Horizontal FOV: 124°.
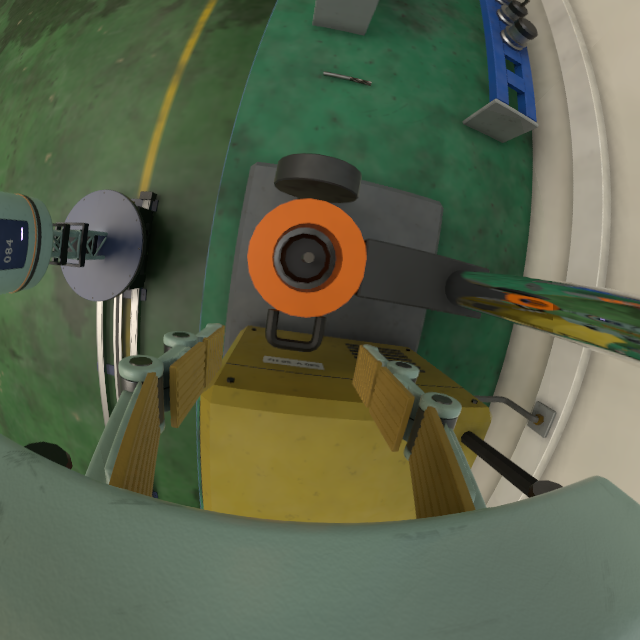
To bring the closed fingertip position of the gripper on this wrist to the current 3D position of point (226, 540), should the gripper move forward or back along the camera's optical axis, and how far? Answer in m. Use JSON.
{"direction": "back", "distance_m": 0.174}

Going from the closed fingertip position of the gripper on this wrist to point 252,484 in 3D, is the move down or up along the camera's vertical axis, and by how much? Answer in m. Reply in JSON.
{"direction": "down", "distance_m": 0.131}

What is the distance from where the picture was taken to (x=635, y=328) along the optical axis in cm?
8.8

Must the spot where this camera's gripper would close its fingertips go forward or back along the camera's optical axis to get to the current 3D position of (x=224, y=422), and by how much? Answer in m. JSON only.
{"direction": "forward", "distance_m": 0.042}

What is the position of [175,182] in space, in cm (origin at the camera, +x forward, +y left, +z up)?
(121.9, 70.4, 67.0)

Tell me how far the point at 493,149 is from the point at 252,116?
535 mm

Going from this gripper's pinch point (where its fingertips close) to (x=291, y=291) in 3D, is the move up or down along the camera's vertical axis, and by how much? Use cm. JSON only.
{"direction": "up", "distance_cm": 5.8}

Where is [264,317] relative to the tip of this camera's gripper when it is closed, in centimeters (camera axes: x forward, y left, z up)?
(29.9, 7.4, 3.5)

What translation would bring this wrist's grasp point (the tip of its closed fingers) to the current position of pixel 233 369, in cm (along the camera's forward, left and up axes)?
(9.1, 6.7, -1.9)

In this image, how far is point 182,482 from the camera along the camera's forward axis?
1.538 m

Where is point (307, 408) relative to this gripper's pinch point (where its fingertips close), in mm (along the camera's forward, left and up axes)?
(53, -9, -46)

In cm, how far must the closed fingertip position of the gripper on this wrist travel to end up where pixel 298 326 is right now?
31.0

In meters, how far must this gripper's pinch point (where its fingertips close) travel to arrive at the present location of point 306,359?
0.166

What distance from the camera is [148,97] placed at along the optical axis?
1089 millimetres

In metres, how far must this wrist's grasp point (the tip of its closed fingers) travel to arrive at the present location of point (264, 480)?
0.143

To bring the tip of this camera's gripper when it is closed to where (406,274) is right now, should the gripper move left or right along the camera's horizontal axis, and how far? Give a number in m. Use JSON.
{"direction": "right", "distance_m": 0.109}

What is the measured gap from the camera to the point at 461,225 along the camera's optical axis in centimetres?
55.2

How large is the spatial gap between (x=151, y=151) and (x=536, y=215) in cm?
162.3

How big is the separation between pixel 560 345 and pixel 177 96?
184.3 centimetres

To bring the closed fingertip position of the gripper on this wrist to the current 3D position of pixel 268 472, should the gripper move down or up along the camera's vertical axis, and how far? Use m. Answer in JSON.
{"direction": "down", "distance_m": 0.115}
